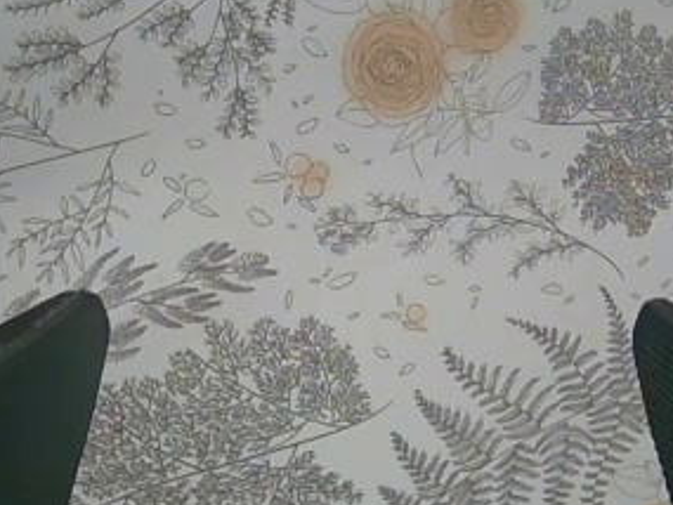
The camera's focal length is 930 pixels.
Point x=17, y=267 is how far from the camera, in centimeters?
30.5 cm.
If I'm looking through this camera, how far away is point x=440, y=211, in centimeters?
The camera is 34.7 cm from point x=440, y=211.
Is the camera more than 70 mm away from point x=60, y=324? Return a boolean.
True
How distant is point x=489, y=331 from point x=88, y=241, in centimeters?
Just about 15.4 cm.
